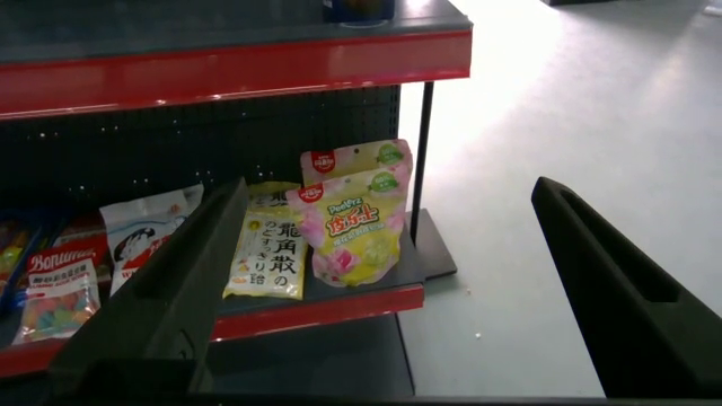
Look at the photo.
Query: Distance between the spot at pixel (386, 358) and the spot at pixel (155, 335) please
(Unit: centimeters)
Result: 93.9
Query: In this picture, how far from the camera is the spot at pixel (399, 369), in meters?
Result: 0.914
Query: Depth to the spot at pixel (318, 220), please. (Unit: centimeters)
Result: 53.2
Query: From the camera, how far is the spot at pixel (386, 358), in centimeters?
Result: 93.2
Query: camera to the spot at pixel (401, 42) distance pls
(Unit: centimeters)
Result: 30.7
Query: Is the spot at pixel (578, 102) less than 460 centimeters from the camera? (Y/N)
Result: Y
